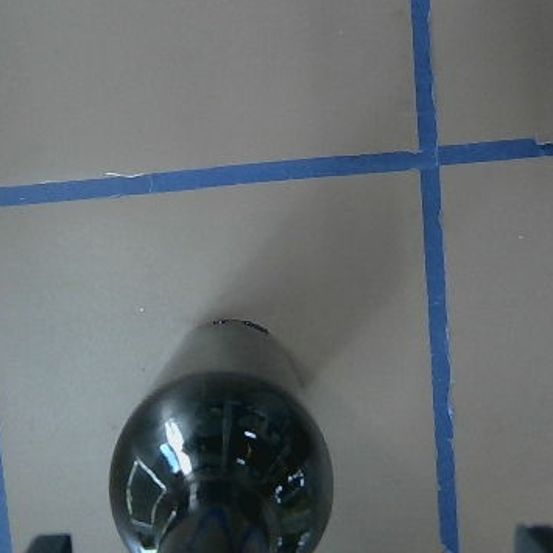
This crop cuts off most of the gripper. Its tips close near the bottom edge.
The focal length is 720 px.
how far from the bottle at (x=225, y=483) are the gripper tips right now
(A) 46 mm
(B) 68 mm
A
